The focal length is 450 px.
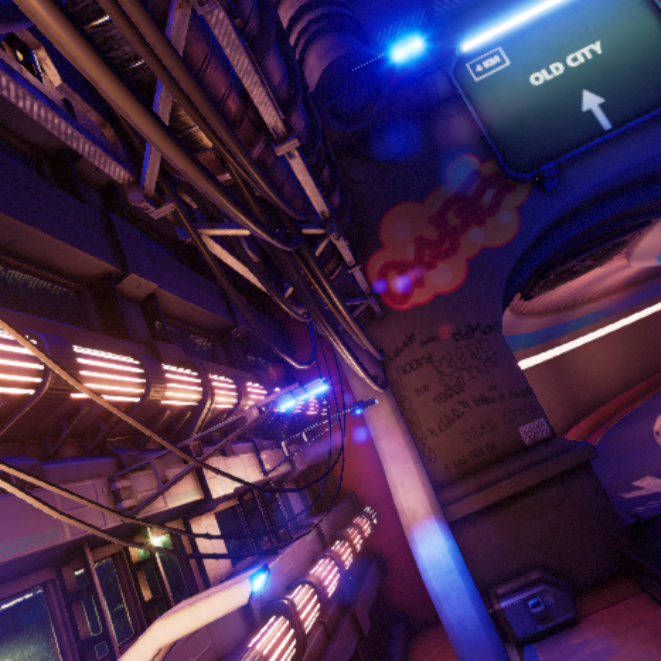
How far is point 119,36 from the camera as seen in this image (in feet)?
14.7

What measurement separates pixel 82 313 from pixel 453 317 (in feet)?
37.9

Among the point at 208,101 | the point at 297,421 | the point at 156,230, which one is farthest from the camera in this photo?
the point at 297,421

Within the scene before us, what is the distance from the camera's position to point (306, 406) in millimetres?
15168

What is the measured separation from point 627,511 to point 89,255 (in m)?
21.3

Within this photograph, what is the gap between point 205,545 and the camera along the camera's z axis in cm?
825

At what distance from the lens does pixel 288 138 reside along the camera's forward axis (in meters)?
6.25

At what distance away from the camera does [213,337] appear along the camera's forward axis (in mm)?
13666

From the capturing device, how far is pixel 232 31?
15.3ft

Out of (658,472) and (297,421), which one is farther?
(658,472)

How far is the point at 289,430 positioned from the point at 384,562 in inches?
257

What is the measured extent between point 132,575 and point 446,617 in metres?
7.98

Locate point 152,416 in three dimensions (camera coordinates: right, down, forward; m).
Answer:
(-2.97, 1.49, 7.95)

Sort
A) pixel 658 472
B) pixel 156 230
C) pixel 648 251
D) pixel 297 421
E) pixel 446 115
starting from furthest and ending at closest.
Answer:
pixel 648 251
pixel 658 472
pixel 446 115
pixel 297 421
pixel 156 230

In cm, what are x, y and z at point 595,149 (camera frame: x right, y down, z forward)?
(976, -662, 1605)

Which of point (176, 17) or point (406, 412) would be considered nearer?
point (176, 17)

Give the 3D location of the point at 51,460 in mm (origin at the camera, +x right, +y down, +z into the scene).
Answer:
(-3563, 1703, 6165)

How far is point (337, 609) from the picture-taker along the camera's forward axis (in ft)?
38.8

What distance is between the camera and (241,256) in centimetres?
818

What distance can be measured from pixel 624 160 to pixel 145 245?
16167mm

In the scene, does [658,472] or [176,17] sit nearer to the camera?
[176,17]

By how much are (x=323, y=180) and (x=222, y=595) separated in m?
11.1

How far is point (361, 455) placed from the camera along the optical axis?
17.9 metres
